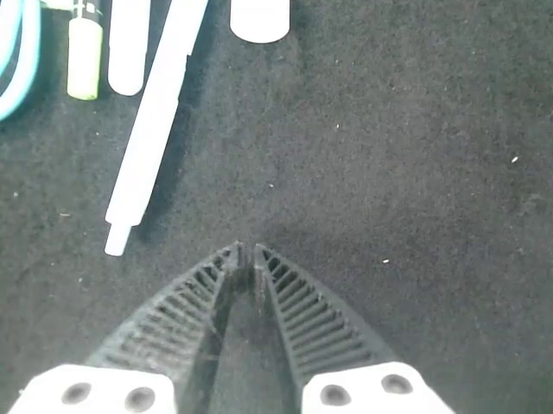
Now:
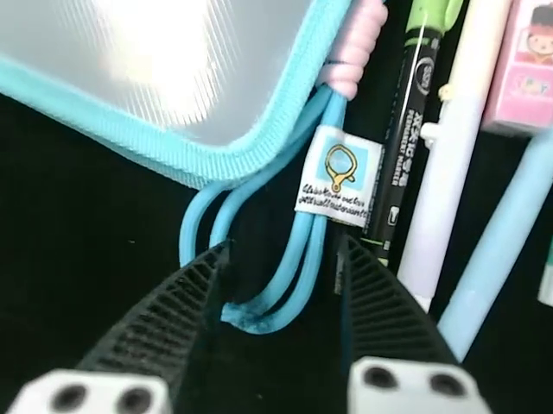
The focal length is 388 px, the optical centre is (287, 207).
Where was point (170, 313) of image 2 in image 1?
on the gripper
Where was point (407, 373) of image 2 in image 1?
on the gripper
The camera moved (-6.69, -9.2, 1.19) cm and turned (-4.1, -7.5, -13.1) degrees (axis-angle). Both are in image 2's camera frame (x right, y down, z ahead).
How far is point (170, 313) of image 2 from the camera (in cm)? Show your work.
Same point in image 1: it moves with the camera, so can't triangulate
Depth ≈ 9.7 cm
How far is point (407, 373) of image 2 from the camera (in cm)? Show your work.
Same point in image 1: it moves with the camera, so can't triangulate
Depth ≈ 7.7 cm
